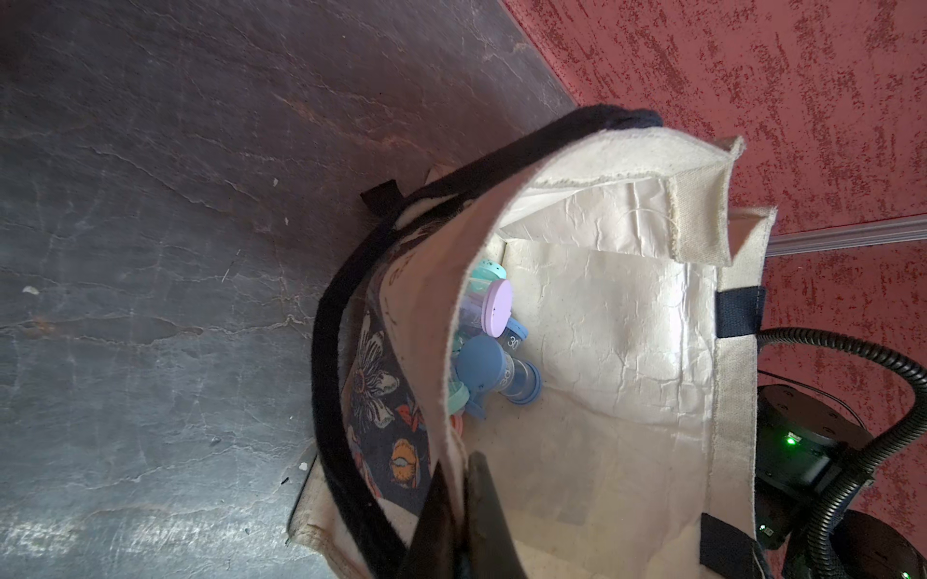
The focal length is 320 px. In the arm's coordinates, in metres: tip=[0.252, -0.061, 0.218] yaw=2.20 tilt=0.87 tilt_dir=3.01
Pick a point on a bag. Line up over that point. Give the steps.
Bag: at (594, 206)
Going straight down, the gripper lands at: (293, 381)
Offset right in the picture: about 0.167 m
Offset up in the picture: about 0.124 m
Picture right, in the arm's axes = (cos(yaw), sin(yaw)) = (cos(2.20), sin(2.20)) = (-0.589, 0.808)
Picture up, in the arm's axes = (-sin(yaw), cos(yaw)) = (-0.808, -0.589)
Move = offset right * picture right + offset up * picture up = 0.167 * (-0.589, 0.808) + 0.124 * (-0.808, -0.589) = (-0.199, 0.062) m
New position = tip + move = (0.252, -0.061) + (-0.199, 0.062) = (0.053, 0.001) m
Length of the move = sqrt((-0.199)^2 + 0.062^2) = 0.208 m
Already lined up (within 0.02 m)? 0.208 >= 0.02, so no
